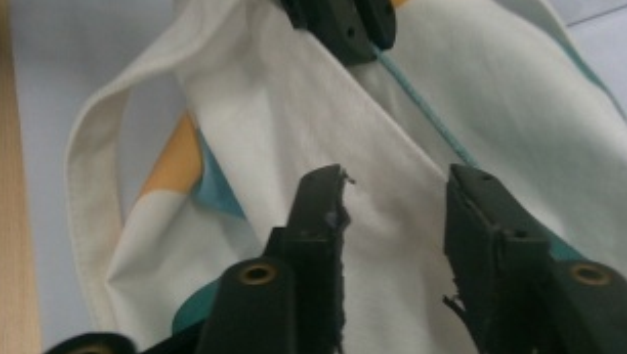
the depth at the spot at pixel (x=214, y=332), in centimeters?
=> 5.9 cm.
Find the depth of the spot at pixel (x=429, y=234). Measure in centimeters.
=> 12.7 cm.
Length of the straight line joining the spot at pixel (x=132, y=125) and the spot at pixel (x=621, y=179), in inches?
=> 10.0 in.
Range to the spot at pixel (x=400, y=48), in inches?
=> 8.3 in.
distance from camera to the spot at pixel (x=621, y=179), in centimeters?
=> 16.3 cm.
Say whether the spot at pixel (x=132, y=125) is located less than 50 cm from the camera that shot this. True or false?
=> True.
